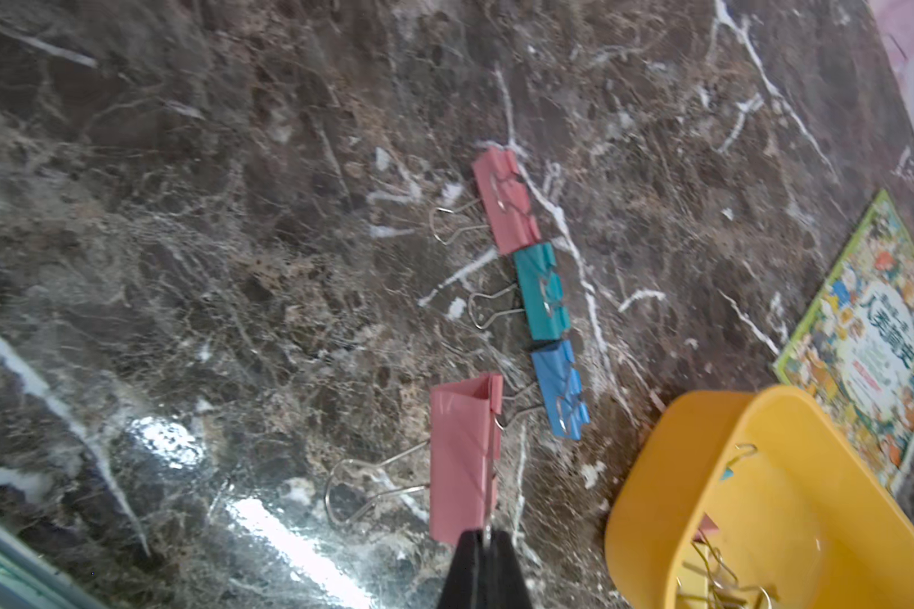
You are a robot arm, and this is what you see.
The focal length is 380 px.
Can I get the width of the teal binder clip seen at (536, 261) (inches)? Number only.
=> 1.0
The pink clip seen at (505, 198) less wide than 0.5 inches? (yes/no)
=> No.
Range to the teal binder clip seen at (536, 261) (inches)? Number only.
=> 8.2
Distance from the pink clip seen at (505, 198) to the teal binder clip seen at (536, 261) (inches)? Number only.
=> 1.4
